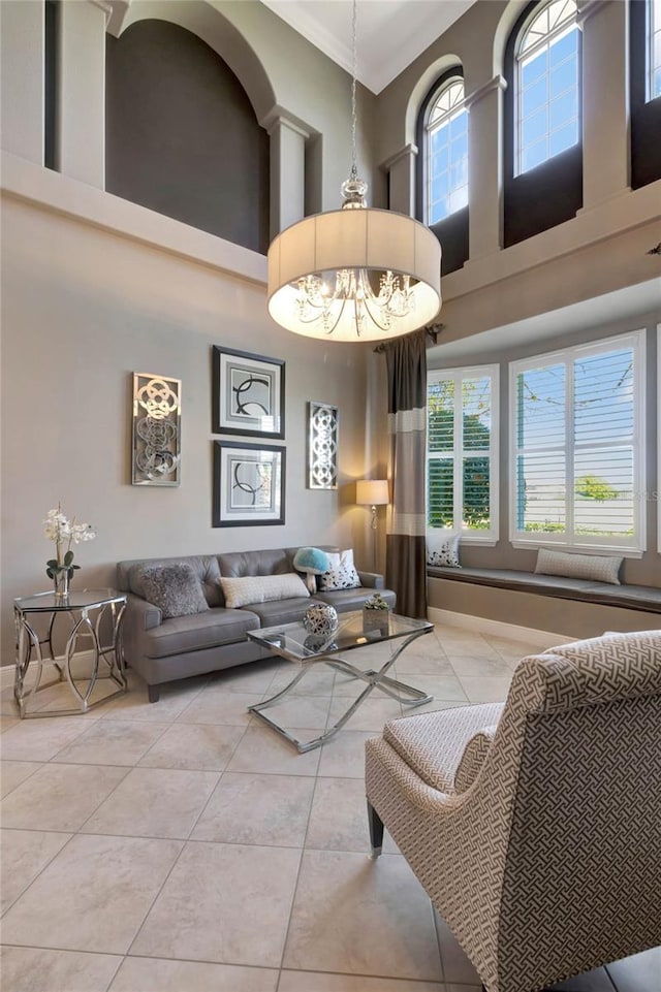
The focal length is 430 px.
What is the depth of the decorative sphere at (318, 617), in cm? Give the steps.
Edges: (302, 620), (338, 620)
Actual size ≈ 20.8 cm
Size in the image = 338 - 302 = 36 px
Distance = focal length × actual size / size in the image = 430 × 20.8 / 36 = 248.4 cm
